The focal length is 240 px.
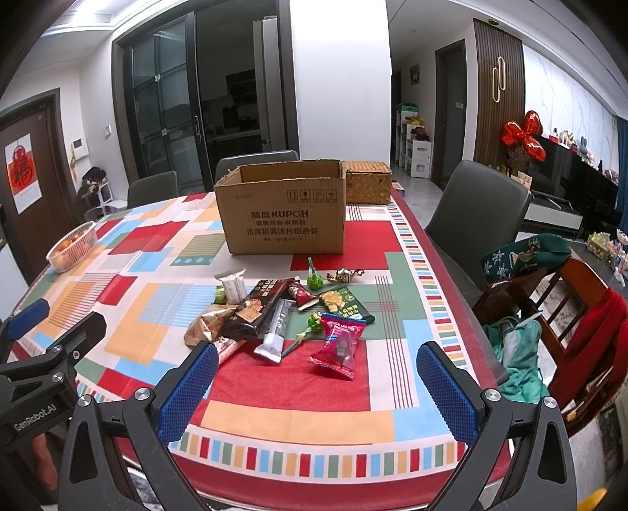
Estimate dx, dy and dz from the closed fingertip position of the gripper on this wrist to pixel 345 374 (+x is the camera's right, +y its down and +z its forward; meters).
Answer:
(0.031, 0.082, 0.129)

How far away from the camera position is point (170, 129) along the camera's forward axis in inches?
56.21

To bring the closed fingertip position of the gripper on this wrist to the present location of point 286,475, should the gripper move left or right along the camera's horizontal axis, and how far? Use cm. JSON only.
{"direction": "left", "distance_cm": 3.1}

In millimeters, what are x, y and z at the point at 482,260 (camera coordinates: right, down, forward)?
(483, -32, 591)

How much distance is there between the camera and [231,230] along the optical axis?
1.450ft

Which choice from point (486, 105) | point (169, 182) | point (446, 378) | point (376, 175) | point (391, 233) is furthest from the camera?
point (486, 105)

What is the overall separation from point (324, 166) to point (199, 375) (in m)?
0.491

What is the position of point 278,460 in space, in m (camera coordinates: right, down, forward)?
(-0.038, 0.186, 0.182)

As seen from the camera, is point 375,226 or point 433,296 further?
point 375,226

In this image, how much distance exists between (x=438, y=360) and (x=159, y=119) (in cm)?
223.8

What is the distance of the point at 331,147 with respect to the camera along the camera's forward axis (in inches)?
56.68

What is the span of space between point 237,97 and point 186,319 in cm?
380.8

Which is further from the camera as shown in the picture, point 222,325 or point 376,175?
point 376,175

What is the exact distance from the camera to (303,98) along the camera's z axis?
123.8cm

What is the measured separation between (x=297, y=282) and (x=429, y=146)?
3686 mm

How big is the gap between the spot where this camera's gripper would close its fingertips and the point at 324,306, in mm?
230

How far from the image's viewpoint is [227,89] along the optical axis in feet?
8.959

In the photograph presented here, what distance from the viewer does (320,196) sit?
15.22 inches

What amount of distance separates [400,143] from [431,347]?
4.345 meters

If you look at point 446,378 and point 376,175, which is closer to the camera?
point 446,378

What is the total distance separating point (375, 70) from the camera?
108.5 cm

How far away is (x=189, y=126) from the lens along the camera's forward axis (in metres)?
1.428

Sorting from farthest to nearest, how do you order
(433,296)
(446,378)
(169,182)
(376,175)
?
(169,182), (376,175), (433,296), (446,378)

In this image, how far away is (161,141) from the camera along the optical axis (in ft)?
4.849

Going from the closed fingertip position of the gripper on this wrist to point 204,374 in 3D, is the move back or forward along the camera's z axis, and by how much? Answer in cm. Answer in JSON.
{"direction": "back", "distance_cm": 3.8}

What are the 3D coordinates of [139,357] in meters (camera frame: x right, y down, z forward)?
(-0.271, 0.132, 0.277)

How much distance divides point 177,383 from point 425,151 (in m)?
3.934
